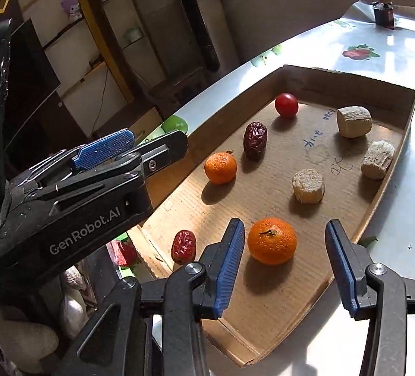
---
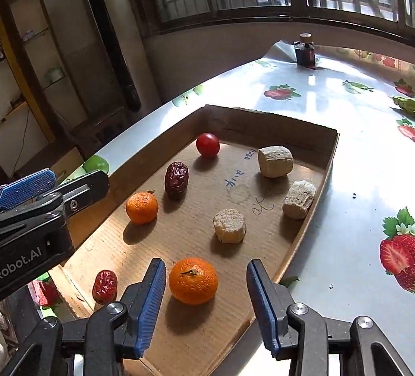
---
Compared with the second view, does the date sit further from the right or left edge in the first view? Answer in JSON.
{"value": "left"}
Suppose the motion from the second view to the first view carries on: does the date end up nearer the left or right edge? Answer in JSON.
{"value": "right"}
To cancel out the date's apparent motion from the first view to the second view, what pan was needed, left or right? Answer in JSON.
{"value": "left"}
